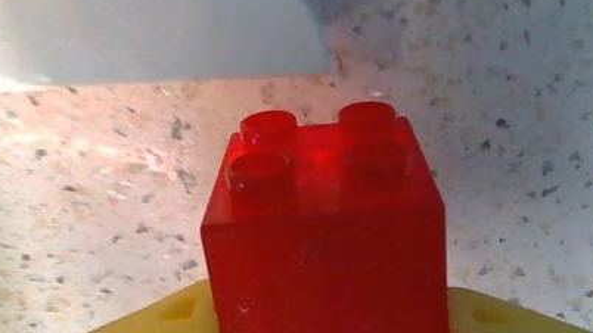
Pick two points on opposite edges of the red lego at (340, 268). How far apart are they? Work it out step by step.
Physical size: about 3.0 cm
Opposite edges: (211, 281), (445, 259)
Size in the image = sqrt((445 - 211)^2 + (281 - 259)^2) = 235 px
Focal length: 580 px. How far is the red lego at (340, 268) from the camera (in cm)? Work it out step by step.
Distance = focal length * physical size / size in the image = 580 * 3.0 / 235 = 7.4 cm
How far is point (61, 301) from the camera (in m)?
0.12
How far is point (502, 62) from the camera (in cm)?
11.1
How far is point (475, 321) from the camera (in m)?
0.08
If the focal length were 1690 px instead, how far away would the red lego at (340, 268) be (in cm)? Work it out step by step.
Distance = focal length * physical size / size in the image = 1690 * 3.0 / 235 = 21.6 cm
